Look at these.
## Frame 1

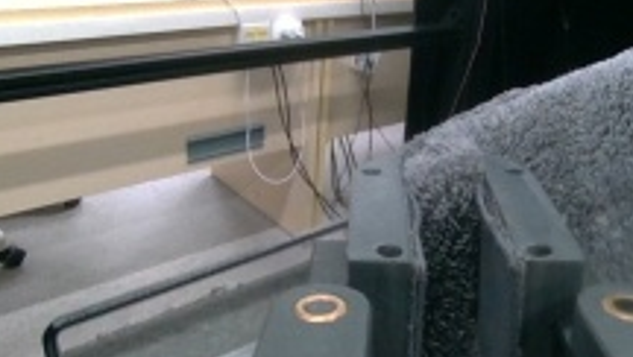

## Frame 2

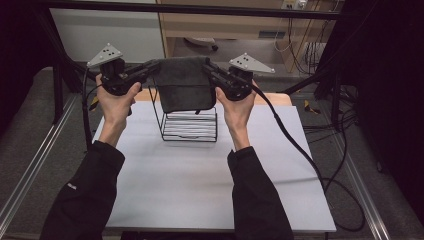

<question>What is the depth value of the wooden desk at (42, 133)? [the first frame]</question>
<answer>About 1.35 m.</answer>
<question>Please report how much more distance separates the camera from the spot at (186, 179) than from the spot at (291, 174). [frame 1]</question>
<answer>About 0.42 m.</answer>
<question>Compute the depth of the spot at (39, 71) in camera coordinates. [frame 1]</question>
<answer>About 0.96 m.</answer>
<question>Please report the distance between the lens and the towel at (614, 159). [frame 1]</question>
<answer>About 0.13 m.</answer>
